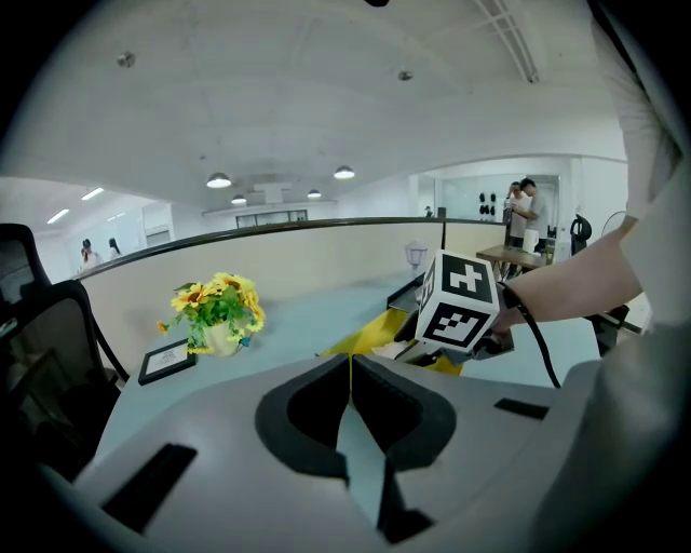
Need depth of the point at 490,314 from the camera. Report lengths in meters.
Approx. 0.116 meters
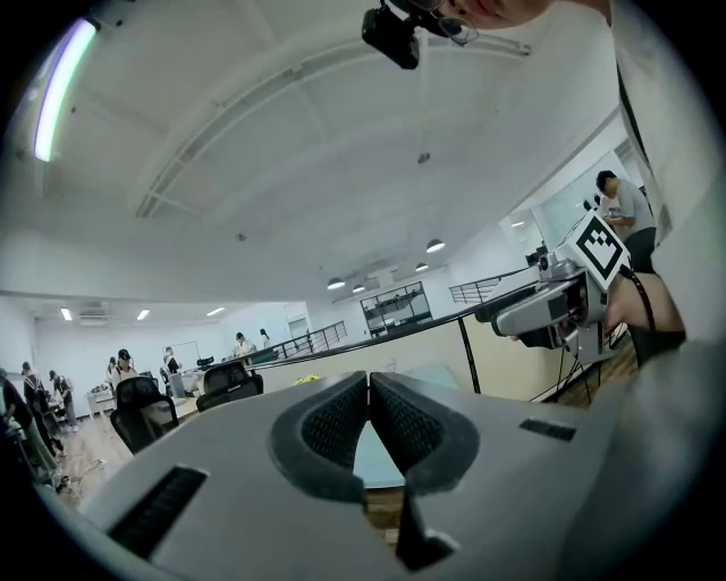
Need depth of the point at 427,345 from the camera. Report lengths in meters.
Approx. 1.125 meters
